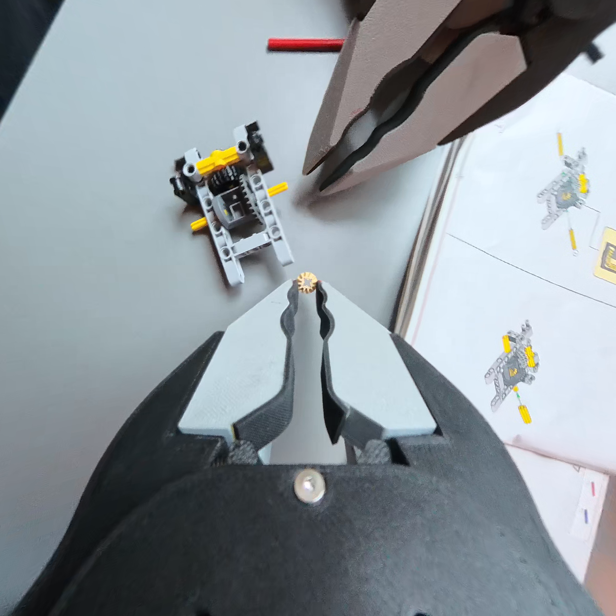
1. Point column 225, row 207 vs point column 439, row 393: how much deeper into the scene is the first?
It's 3.2 inches farther away.
2. Quick check: how far is the counter at column 116, row 100 from point column 495, row 305?
Around 10.9 inches, point to point.
3. Between point column 68, row 374 and point column 443, row 71, what's closest to the camera?
Point column 443, row 71 is closer.
4. Depth estimate for the counter at column 116, row 100, please.
It's 6.3 inches away.
5. From where the camera is, is the tiny tan gear at column 306, row 282 the more distant one compared to point column 495, row 305? Write 1 for yes and 0 for no.
0
6. Let me know the depth of point column 228, row 389.
Estimated at 2.9 inches.
